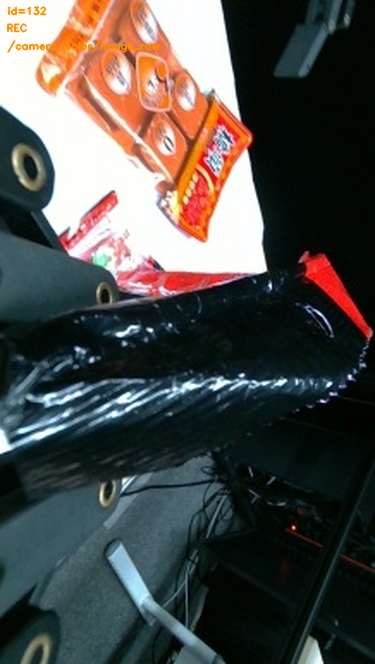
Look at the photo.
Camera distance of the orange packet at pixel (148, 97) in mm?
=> 401
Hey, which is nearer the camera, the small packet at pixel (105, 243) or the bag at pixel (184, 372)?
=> bag
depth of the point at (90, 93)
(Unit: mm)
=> 357
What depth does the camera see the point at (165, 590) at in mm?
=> 1637
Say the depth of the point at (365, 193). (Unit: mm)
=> 1147
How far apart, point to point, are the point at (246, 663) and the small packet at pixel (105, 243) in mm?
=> 1890
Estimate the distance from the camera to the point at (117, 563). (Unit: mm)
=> 1356
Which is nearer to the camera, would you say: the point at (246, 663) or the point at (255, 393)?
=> point at (255, 393)
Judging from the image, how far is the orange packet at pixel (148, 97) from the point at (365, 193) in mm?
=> 968
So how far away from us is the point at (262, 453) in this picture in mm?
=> 1587
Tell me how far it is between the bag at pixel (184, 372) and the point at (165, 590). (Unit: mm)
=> 1952
